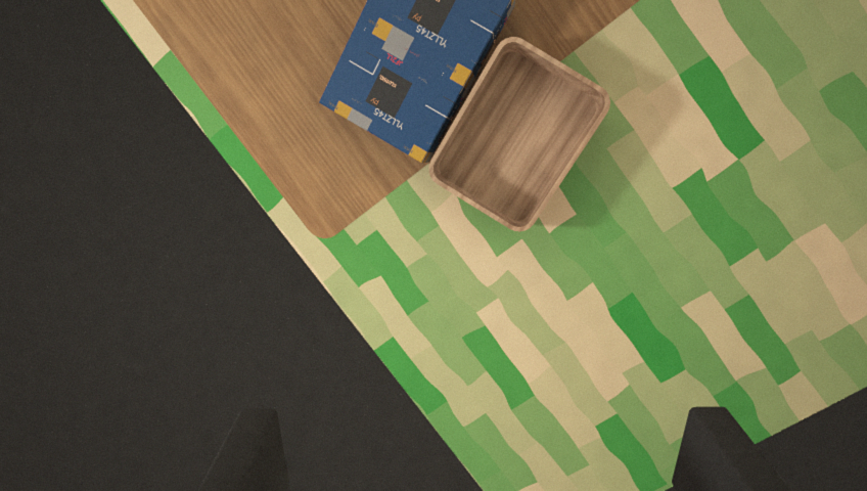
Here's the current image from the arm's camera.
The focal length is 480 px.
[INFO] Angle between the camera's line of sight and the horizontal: 76 deg
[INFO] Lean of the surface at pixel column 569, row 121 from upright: 90 deg
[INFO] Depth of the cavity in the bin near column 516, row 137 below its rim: 2.9 cm
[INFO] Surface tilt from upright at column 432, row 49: 90 deg
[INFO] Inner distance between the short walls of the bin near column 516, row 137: 9.5 cm
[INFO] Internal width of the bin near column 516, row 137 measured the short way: 7.1 cm
